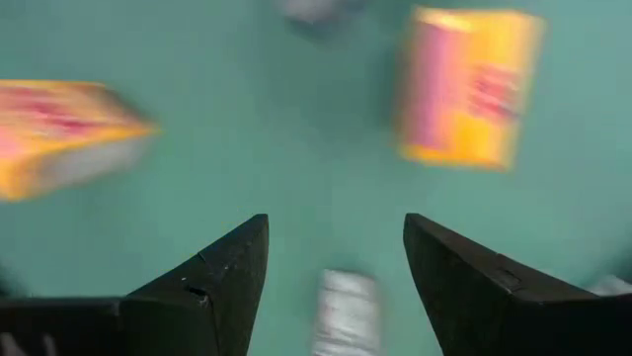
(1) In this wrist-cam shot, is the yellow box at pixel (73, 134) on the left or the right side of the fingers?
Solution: From the hand's current position, the yellow box at pixel (73, 134) is to the left.
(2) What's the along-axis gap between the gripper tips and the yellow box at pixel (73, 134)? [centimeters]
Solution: The remaining forward travel before the fingers are even with the yellow box at pixel (73, 134) is 13.4 cm.
